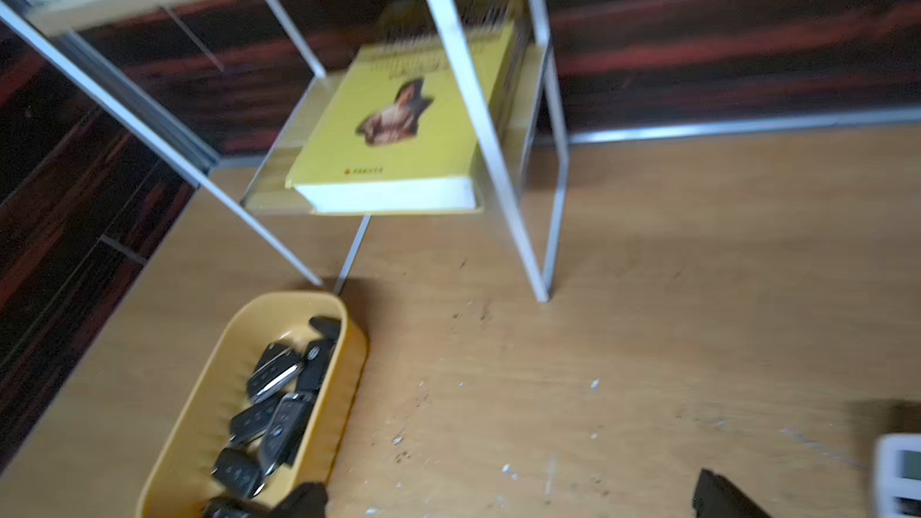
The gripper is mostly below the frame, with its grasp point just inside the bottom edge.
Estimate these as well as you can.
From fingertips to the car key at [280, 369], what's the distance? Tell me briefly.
Around 44.3 cm, I'd say.
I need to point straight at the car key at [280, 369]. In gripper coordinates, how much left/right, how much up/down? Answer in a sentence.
The gripper should go 26.0 cm to the left and 20.3 cm down.
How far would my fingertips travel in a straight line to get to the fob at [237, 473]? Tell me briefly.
About 44.7 cm from the fob at [237, 473].
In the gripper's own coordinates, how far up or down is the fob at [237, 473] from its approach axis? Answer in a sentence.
In the gripper's own frame, the vertical correction needed to align with the fob at [237, 473] is 26.9 cm down.
